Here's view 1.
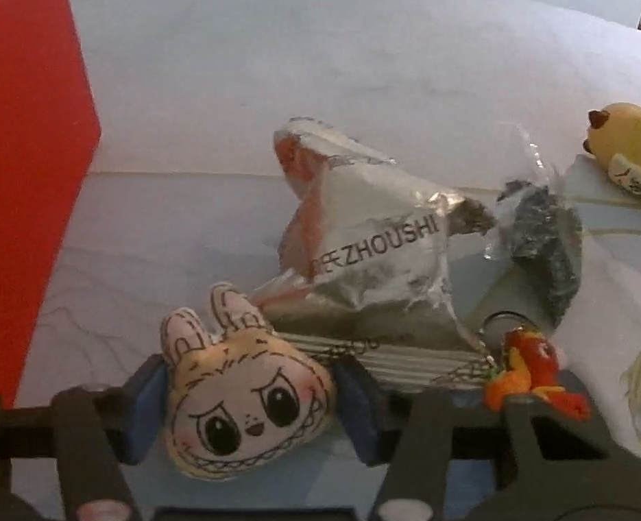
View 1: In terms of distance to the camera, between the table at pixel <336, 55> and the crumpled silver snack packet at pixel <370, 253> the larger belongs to the table.
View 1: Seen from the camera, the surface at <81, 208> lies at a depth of 21.0 cm.
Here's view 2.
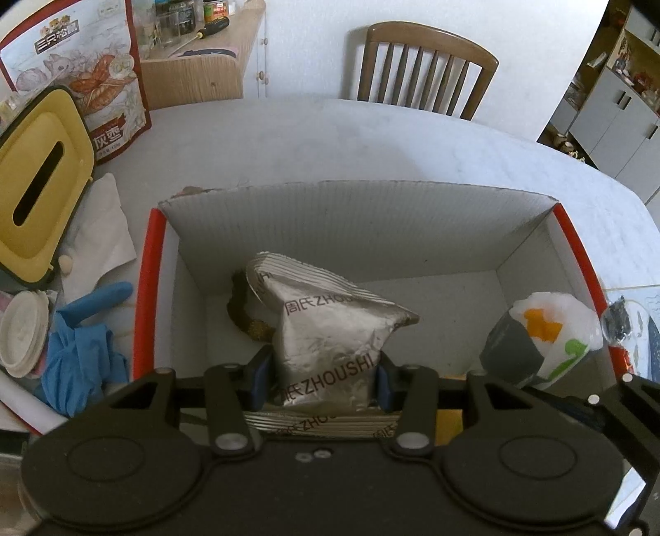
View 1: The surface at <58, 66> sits 18.1 cm from the camera.
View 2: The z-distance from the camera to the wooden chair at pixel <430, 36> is 63.5 cm.
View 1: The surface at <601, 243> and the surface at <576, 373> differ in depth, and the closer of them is the surface at <576, 373>.
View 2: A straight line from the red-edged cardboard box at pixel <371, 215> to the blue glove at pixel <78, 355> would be 21.6 cm long.
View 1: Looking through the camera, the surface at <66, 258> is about 19.1 cm away.
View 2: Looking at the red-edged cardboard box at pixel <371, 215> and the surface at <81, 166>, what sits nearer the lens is the red-edged cardboard box at pixel <371, 215>.
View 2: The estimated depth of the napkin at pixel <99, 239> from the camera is 23.1 cm.
